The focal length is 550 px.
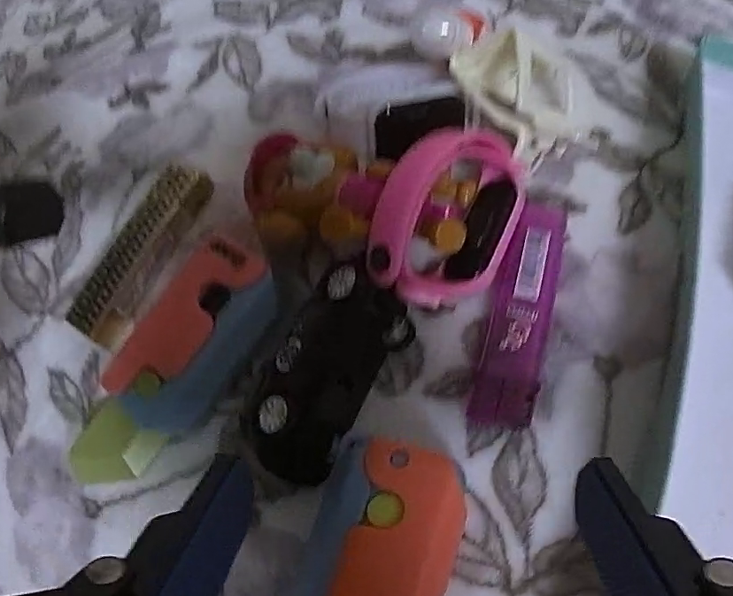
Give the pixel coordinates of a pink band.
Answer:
(444, 222)

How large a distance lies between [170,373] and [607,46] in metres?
0.241

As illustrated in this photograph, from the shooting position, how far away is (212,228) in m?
0.216

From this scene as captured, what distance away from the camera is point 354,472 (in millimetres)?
148

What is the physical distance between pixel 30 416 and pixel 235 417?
96mm

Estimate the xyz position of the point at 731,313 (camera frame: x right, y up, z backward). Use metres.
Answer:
(0.130, -0.004, -0.164)

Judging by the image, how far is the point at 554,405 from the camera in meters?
0.166

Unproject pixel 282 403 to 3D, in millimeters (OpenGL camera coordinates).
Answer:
(-23, -28, -145)

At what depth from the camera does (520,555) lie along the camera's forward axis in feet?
0.484

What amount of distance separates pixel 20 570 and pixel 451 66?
0.257m

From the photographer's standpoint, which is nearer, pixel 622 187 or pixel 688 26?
pixel 622 187

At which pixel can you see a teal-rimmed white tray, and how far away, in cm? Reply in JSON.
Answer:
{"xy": [696, 259], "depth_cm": 14.7}

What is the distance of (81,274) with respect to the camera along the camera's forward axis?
0.715 ft

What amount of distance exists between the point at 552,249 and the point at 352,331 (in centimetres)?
7.5

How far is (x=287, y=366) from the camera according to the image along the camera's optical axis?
15.4 cm

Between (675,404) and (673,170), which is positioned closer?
(675,404)

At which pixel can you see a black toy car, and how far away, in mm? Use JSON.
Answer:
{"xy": [320, 374], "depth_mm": 154}

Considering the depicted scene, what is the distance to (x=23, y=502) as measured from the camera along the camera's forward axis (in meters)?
0.177

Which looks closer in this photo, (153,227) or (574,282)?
(574,282)

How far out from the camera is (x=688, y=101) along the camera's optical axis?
196mm
